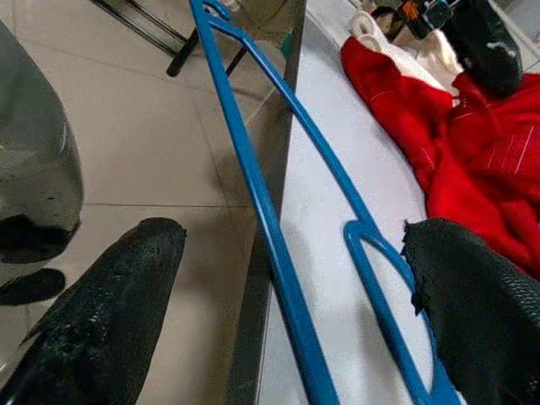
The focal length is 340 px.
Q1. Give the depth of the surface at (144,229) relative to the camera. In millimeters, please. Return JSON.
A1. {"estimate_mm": 87}

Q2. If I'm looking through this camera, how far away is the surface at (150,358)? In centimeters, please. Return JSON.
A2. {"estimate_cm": 7.7}

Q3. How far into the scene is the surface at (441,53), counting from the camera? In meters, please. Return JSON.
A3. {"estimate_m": 0.365}

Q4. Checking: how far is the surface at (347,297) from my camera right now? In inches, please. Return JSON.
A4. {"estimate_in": 5.3}

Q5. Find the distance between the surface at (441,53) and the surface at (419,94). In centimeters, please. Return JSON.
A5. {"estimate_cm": 14.1}

